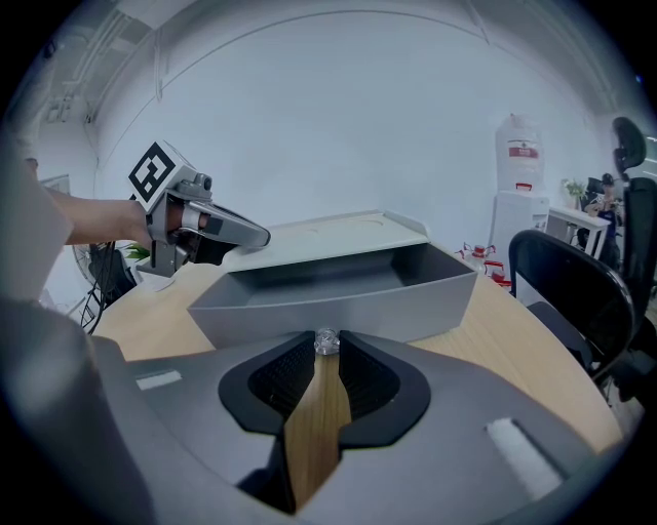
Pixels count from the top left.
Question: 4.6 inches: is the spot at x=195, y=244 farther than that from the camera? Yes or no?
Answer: Yes

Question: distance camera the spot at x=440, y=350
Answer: Around 0.106 meters

